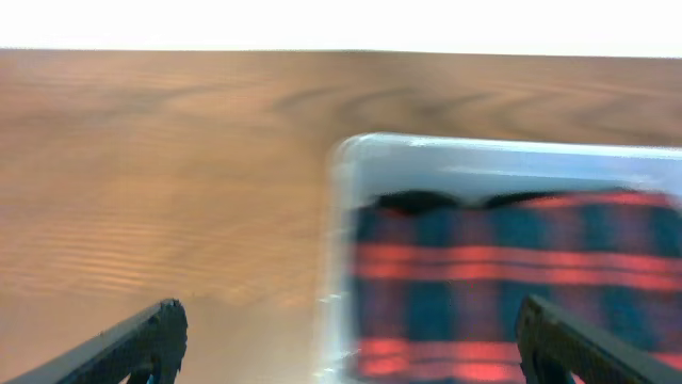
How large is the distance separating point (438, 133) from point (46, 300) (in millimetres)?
515

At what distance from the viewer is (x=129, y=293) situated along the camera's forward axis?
0.400 m

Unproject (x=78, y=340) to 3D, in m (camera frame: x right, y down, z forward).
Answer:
(-0.298, 0.166, 0.385)

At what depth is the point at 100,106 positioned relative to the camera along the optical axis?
1.588 feet

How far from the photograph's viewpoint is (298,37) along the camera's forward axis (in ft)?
1.587

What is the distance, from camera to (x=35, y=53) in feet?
1.701

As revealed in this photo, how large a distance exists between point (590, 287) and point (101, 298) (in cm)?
49.7

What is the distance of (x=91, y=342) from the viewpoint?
69 mm

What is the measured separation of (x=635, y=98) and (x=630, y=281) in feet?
1.030

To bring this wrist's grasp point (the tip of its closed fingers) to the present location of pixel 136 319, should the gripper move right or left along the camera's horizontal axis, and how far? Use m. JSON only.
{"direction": "left", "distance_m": 0.047}

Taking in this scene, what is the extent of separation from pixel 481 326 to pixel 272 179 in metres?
0.287

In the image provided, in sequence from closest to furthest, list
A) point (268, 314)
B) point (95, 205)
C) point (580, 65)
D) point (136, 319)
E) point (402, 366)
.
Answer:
point (136, 319)
point (402, 366)
point (268, 314)
point (95, 205)
point (580, 65)

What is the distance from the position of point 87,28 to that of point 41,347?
423 mm

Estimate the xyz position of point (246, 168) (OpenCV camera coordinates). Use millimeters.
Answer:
(-124, -32, 445)

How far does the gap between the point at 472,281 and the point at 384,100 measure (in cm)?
27.4

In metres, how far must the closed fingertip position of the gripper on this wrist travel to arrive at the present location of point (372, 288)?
0.190

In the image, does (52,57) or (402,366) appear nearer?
(402,366)

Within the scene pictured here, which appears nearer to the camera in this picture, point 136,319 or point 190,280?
point 136,319

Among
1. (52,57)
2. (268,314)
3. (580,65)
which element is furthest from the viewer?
(52,57)

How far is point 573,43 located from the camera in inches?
18.21

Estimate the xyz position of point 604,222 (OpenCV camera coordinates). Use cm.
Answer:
(23.1, 2.6, 30.2)

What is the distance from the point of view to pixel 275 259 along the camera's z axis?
1.333 feet

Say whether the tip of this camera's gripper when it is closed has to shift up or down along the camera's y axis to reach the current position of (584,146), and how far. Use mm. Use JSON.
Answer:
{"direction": "up", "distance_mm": 73}

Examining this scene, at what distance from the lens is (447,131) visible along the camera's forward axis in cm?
45.0

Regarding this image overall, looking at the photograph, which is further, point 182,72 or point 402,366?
point 182,72

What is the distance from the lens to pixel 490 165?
317 millimetres

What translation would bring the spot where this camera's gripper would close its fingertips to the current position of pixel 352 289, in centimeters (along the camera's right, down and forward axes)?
(0.8, 4.3, 17.9)
